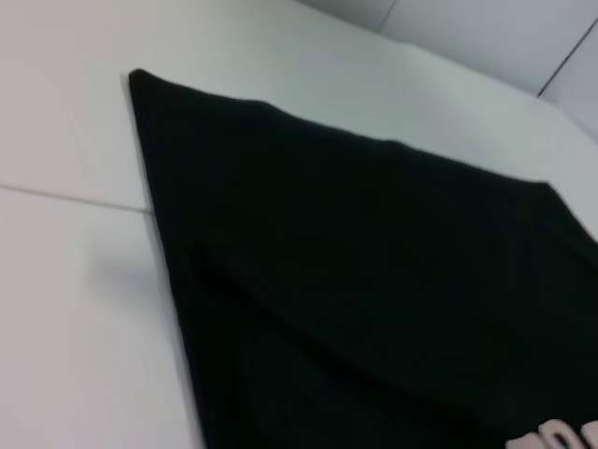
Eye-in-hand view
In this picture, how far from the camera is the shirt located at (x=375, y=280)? 0.395m or so.
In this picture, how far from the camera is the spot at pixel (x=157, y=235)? 0.332m or so.
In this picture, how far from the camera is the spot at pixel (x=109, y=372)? 0.250m or so.
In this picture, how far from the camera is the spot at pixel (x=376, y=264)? 0.412m or so.
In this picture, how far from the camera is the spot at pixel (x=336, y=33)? 0.850m or so.
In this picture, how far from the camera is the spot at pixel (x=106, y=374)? 0.248m or so.
